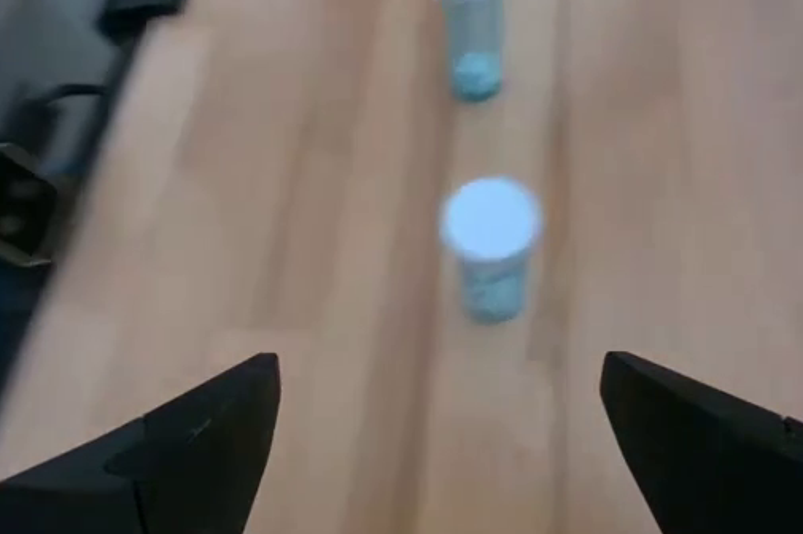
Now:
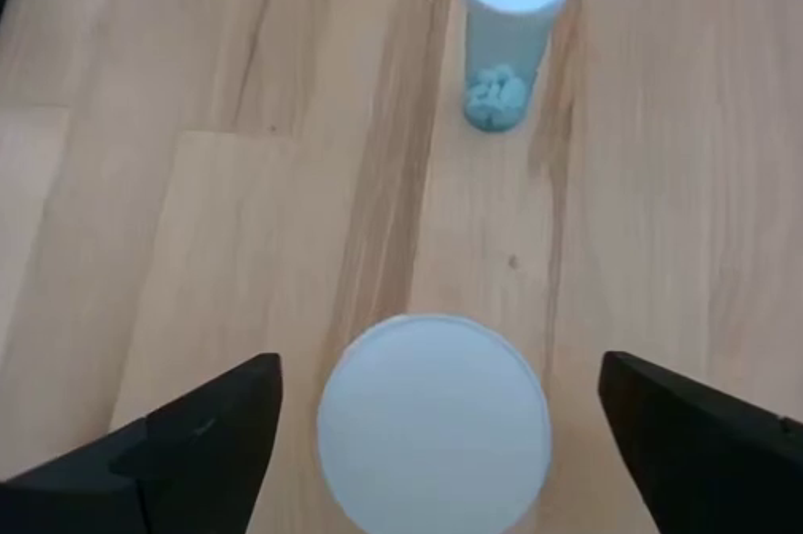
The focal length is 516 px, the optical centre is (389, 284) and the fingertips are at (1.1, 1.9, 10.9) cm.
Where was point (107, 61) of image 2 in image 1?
[154, 266]
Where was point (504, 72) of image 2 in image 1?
[499, 272]
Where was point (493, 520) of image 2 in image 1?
out of view
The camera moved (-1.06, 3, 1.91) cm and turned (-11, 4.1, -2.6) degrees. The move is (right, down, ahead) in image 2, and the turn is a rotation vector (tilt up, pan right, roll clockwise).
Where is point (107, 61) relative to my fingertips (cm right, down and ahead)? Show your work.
Match in image 1: (154, 266)
Lens distortion: small
Corrected for the turn = (154, 266) rotated by (11, -4.1, 2.6) degrees = (104, 150)
Disparity in y = 150 − 61 = 89 px
Pixels from centre = 150 − 284 = -134 px
Depth = (focal length × move down − pixels from centre × move ahead) / disparity = (516 × 3 − (-134) × 1.91) / 89 = (1548 − (-255.94)) / 89 = 1803.94 / 89 = 20.3 cm
Right of the camera ≈ -11.2 cm
Down from the camera ≈ -8.9 cm
Offset = (right, down, depth) − fingertips = (-11.2, -8.9, 20.3) − (1.1, 1.9, 10.9) = (-12.3, -10.8, 9.4) cm
Between the fingers? no
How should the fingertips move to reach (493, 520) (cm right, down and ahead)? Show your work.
Match in image 1: out of view, so can't triangulate
Estimated depth ≈ 9.3 cm
Right of the camera = (x − centre x) × depth / focal length = (493 − 389) × 9.3 / 516 = 1.9 cm
Down from the camera = (y − centre y) × depth / focal length = (520 − 284) × 9.3 / 516 = 4.3 cm
Offset = (right, down, depth) − fingertips = (1.9, 4.3, 9.3) − (1.1, 1.9, 10.9) = (0.8, 2.4, -1.6) cm
Between the fingers? maybe
